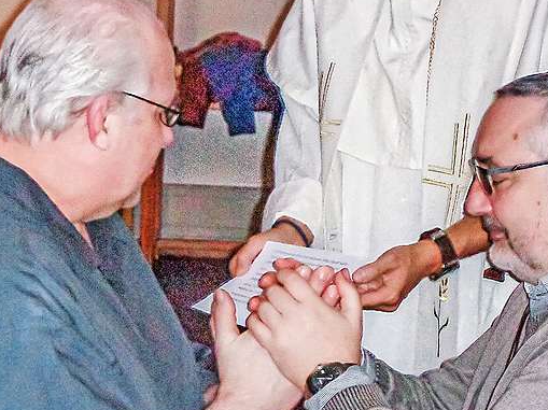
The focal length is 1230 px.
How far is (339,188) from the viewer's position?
207 cm

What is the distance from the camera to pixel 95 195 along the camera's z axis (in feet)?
4.70

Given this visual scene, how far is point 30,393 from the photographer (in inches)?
47.4

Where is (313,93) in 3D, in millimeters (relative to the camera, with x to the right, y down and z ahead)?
(69, -195, 2144)

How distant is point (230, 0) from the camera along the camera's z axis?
5659mm

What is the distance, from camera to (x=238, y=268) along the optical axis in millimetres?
1917

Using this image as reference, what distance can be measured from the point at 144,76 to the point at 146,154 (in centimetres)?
10

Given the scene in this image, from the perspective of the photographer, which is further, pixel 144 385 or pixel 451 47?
pixel 451 47

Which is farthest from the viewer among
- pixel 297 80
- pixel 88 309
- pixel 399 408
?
pixel 297 80

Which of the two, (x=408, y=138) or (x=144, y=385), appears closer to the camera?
(x=144, y=385)

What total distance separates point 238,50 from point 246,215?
0.87 meters

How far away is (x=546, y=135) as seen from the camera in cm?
161

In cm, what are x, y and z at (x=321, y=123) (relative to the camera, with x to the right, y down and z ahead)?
(8, -14, 209)

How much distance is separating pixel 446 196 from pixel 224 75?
124 inches

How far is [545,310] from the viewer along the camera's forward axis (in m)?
1.56

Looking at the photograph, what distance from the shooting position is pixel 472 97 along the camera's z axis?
196cm

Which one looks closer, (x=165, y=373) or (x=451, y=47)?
(x=165, y=373)

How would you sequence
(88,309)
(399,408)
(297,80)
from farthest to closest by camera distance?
(297,80) > (399,408) > (88,309)

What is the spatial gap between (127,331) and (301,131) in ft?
2.72

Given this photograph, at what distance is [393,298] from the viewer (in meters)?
1.88

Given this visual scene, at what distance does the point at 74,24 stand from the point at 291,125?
861 millimetres

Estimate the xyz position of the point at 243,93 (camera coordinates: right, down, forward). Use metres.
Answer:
(-0.12, -0.46, 5.04)

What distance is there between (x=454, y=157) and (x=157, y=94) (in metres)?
0.69
